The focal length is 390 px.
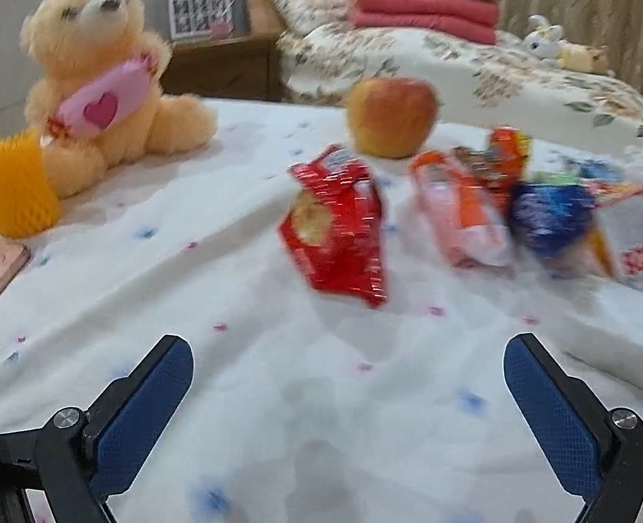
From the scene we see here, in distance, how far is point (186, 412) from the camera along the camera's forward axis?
15.2cm

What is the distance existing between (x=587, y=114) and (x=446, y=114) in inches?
16.41

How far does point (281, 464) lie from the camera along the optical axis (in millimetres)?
138

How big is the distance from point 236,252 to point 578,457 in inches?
8.46

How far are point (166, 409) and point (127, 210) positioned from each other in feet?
0.749

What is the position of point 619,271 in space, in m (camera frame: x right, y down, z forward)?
(0.182, 0.011, 0.187)

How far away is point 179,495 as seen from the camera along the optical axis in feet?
0.401

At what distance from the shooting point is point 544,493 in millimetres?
120

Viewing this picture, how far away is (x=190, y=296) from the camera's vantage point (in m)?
0.207

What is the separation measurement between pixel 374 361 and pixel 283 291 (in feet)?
0.215

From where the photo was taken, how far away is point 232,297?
208 mm

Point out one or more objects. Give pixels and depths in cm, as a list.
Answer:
- teddy bear (100, 78): 26.8 cm
- apple (392, 116): 32.7 cm
- white foam block (634, 336): 14.4 cm
- red snack bag (342, 232): 18.4 cm
- orange foam sleeve (19, 185): 22.4 cm
- flowered bedspread (301, 412): 15.8 cm

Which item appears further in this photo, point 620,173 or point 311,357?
point 620,173

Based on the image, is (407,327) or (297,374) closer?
(297,374)

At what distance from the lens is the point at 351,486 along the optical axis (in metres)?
0.131

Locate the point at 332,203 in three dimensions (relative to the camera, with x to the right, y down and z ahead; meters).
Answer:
(0.005, -0.028, 0.190)

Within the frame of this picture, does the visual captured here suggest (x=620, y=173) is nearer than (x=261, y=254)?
No

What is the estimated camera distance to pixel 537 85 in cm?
87.4
